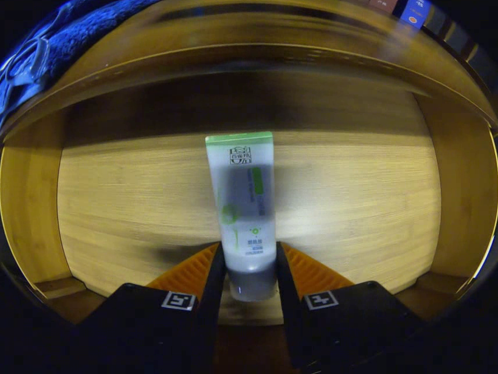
- Find the true width of the white tube at pixel (239,153).
[A] 0.03 m
[B] 0.02 m
- A
